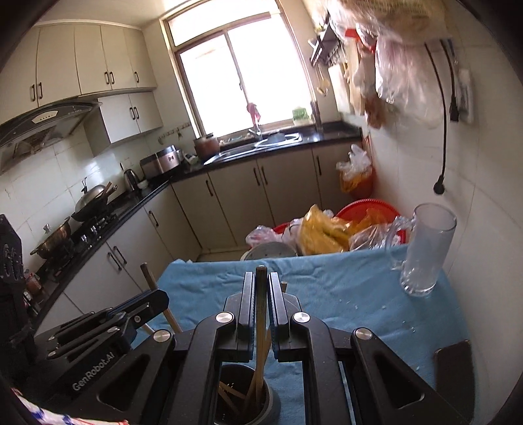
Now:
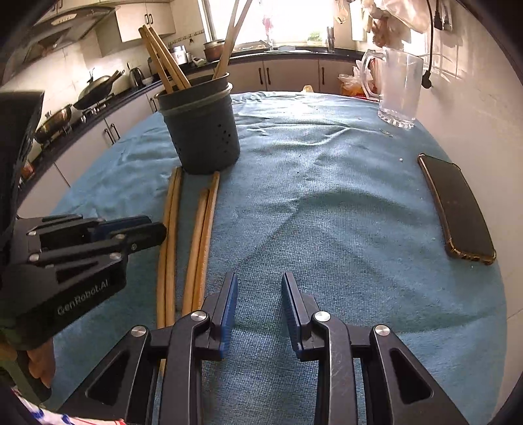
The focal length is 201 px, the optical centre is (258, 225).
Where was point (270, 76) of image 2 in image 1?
[266, 176]
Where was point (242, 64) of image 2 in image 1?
[236, 166]
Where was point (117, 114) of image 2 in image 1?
[118, 233]
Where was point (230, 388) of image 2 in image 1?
out of view
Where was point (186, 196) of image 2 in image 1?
out of view
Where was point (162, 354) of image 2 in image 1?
on the gripper
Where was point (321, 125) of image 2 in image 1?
hidden
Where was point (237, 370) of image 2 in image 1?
out of view
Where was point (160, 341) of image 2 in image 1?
on the gripper
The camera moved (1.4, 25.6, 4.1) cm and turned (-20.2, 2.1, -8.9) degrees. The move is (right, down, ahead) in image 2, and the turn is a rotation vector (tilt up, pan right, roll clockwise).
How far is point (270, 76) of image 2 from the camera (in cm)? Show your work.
In image 1: (266, 176)
Lens distortion: too large to triangulate
Estimated depth ≈ 109.5 cm
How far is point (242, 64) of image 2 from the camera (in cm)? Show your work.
In image 1: (236, 166)
Lens distortion: too large to triangulate
Estimated depth ≈ 105.1 cm
